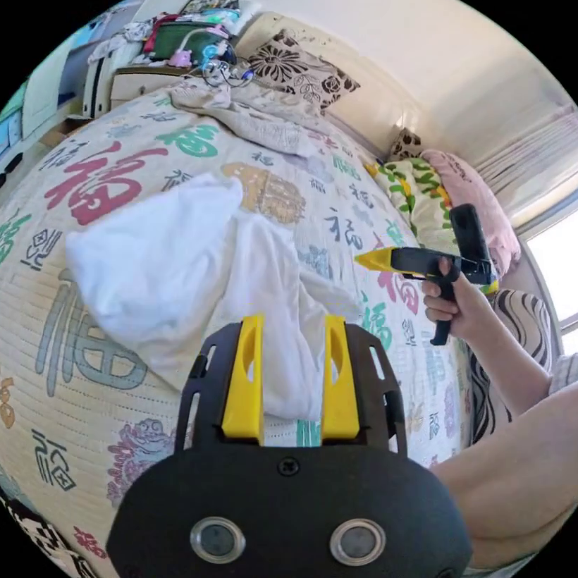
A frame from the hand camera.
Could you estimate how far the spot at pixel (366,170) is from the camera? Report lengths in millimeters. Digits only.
901
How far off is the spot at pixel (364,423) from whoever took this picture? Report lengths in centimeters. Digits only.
5.6
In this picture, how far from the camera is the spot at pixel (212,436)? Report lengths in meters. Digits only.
0.051
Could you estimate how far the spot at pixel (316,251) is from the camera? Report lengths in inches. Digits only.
15.1
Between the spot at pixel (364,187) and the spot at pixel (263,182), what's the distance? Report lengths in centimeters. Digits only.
52.9
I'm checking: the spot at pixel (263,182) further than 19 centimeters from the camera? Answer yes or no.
yes
